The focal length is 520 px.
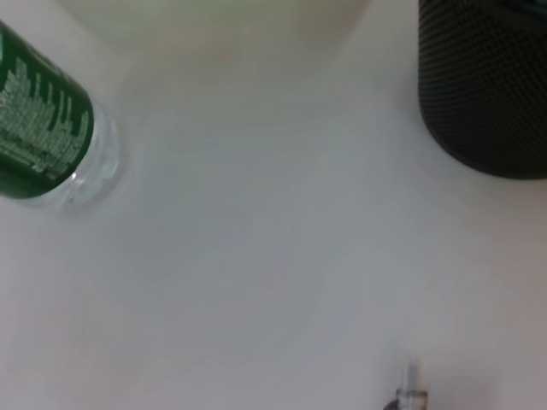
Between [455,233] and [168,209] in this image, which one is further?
[168,209]

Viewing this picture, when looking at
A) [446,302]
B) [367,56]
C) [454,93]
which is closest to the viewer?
[454,93]

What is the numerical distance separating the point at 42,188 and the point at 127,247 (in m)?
0.043

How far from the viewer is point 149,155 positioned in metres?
0.240

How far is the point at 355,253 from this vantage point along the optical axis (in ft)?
0.672

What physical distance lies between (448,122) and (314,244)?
0.227ft

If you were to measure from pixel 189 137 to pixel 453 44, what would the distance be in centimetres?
13.3

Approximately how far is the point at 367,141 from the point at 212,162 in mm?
69

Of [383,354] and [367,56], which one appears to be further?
[367,56]

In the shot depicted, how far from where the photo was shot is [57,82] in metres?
0.202

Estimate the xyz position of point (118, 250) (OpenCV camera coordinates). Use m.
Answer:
(-0.071, 0.020, 0.231)

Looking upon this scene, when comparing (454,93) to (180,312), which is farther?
(180,312)

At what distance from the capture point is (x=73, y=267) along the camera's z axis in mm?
234

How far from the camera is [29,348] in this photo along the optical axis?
228mm

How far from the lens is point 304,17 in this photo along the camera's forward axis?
241 mm

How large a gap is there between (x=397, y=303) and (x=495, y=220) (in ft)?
0.157

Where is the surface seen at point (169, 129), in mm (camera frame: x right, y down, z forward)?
(-51, -36, 242)

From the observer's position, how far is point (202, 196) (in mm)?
228

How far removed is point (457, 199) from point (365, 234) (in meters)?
0.038

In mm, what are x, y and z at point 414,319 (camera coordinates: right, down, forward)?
(50, 42, 193)

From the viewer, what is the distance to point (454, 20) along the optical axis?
0.129 m

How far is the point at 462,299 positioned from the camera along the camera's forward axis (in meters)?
0.191

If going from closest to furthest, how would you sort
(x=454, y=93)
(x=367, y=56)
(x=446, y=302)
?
(x=454, y=93)
(x=446, y=302)
(x=367, y=56)
